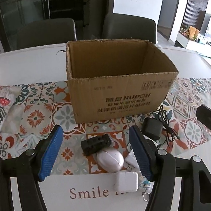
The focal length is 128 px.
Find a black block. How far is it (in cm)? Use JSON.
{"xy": [96, 144], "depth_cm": 25.2}
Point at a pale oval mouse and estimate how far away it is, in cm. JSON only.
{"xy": [111, 159], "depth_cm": 23.2}
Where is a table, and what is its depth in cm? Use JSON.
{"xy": [30, 62], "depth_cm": 49.7}
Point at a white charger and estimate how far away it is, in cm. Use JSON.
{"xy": [127, 181], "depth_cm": 20.1}
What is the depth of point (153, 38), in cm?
75.6
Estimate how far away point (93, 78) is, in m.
0.202
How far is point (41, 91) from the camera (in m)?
0.384
